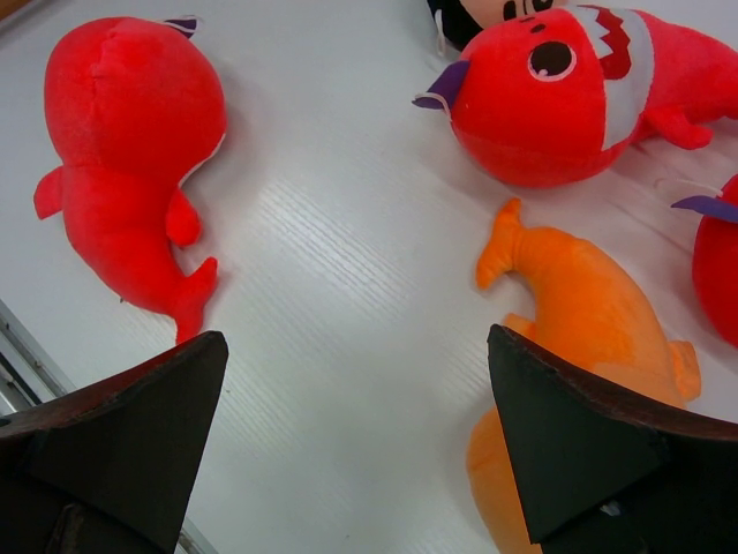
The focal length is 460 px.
Q: If the image is read out row by row starting from the top, is the red toy near <134, 103> reached before the tail fin near <198, 287>?
A: Yes
Q: If the arm slides the orange toy near <595, 320> to the right in the image, does that move it away from or toward the red toy near <134, 103>?
A: Away from
Q: If a robot asked for the item further right, in the camera's view, chose wrongly, which did it take, the orange toy near <595, 320> or the red toy near <134, 103>?
A: The red toy
Q: If this photo were turned upside down, which would then appear lower in it: the red toy near <134, 103> or the orange toy near <595, 320>?
A: The red toy
